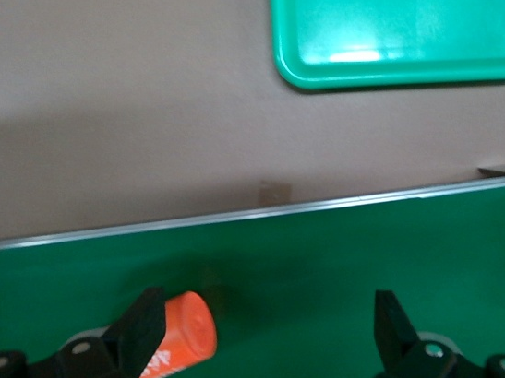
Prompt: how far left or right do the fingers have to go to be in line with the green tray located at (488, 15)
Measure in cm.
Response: I'd say 18.3 centimeters right.

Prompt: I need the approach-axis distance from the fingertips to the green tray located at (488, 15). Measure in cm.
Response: Looks like 17.1 centimeters.

